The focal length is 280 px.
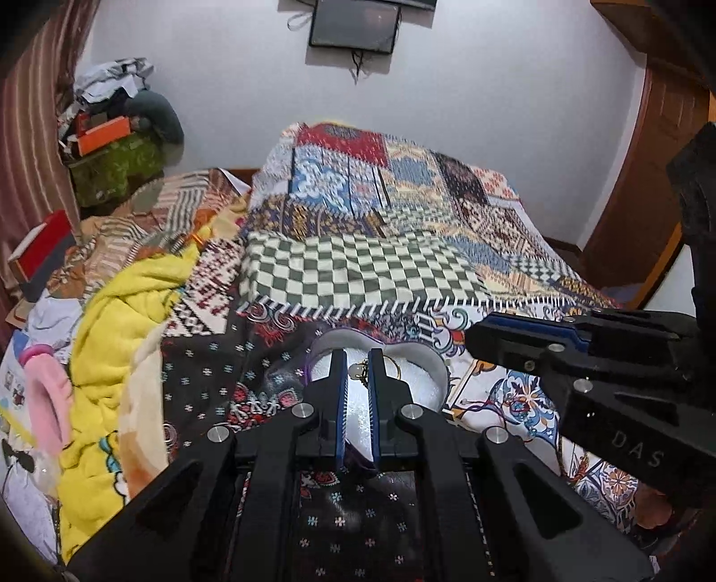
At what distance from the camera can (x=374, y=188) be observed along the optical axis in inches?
23.22

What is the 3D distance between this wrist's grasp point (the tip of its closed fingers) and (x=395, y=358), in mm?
78

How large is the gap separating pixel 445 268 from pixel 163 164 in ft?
5.74

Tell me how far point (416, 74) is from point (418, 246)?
1289mm

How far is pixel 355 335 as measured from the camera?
0.20 meters

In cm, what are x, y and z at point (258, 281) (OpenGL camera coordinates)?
(-9.0, 0.7, -23.4)

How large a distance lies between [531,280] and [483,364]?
18.2 centimetres

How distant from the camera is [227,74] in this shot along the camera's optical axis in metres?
0.96

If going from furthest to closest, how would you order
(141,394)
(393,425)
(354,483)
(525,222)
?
(525,222) > (141,394) > (354,483) > (393,425)

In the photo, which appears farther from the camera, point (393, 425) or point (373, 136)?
point (373, 136)

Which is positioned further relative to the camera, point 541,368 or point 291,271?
point 291,271

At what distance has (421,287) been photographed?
0.26 metres

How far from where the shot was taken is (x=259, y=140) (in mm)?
1265

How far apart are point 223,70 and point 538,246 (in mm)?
1569

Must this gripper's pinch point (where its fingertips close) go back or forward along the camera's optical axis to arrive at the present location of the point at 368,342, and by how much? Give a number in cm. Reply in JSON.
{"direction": "forward", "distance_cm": 6.7}

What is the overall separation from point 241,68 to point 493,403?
5.226 feet

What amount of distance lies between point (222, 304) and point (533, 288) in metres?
0.36

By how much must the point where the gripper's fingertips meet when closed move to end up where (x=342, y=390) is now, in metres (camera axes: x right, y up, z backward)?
(-0.006, -0.001, 0.039)

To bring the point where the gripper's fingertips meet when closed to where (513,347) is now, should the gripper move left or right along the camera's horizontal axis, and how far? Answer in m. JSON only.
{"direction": "right", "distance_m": 0.066}

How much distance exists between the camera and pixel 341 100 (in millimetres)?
1158

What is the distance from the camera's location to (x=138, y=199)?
70.0 cm

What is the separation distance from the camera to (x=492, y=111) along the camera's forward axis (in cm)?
117.9

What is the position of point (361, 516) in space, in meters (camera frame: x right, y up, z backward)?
(0.001, -0.135, -0.121)

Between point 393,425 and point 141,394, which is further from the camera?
point 141,394

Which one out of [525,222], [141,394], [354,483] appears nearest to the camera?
[354,483]

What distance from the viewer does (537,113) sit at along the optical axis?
1.15m

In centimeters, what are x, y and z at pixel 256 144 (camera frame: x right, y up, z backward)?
(-55.9, 78.4, -128.0)
